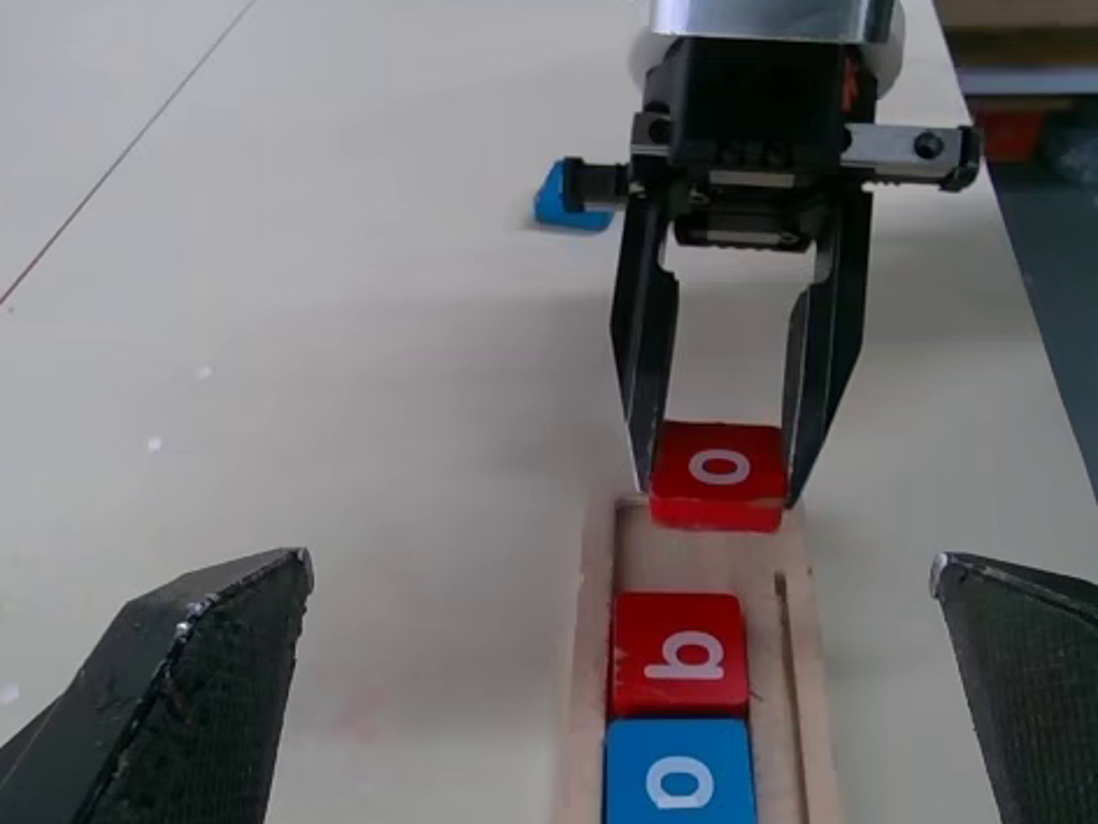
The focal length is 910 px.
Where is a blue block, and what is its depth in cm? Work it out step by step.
Location: (682, 801)
Edges: (605, 793), (752, 793)
Apparent span = 752 − 605 = 147 px
Real span ≈ 3.0 cm
Distance = focal length × real span / apparent span = 910 × 3.0 / 147 = 18.6 cm
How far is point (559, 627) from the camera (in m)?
0.22
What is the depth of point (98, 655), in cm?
7.1
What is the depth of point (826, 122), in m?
0.19
